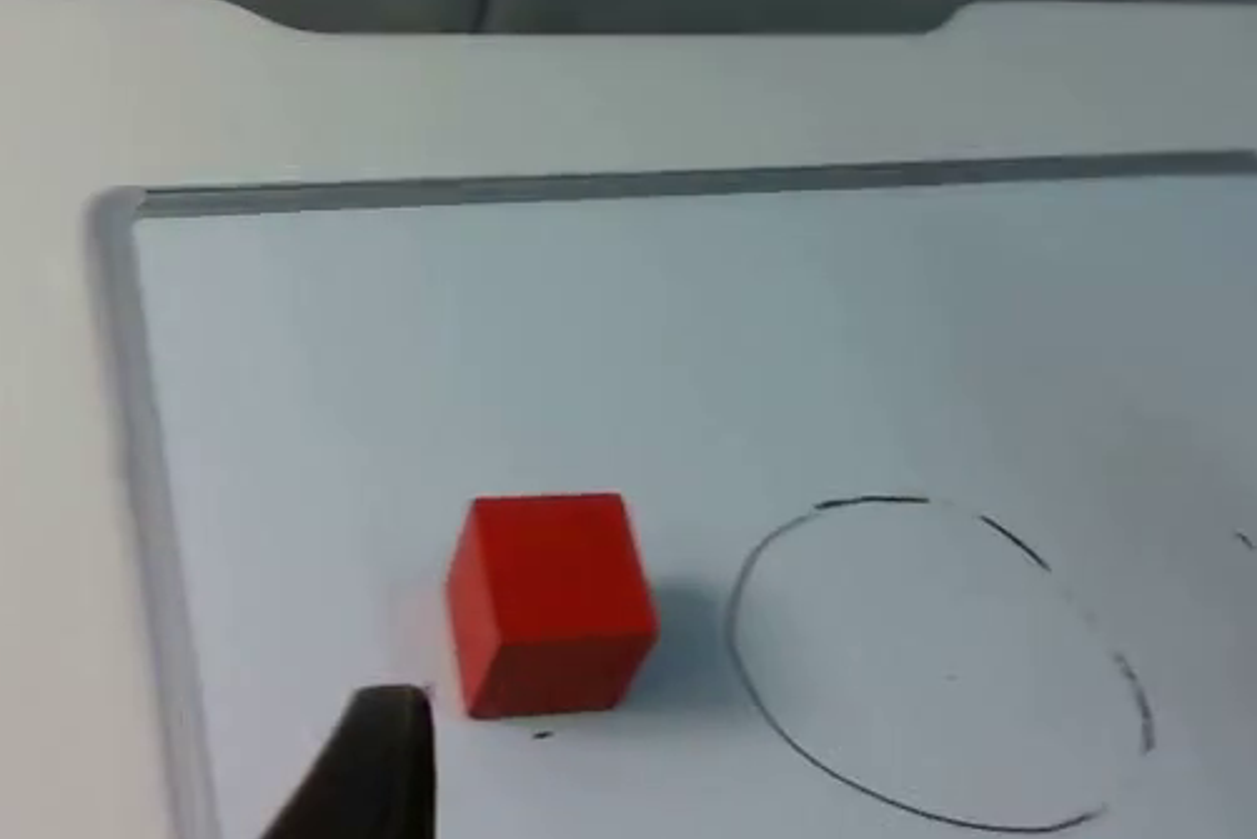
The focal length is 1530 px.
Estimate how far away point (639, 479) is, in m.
0.543
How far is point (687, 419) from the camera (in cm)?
56.9
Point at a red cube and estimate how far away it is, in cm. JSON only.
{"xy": [552, 602], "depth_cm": 43.7}
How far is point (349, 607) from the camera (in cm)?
48.6
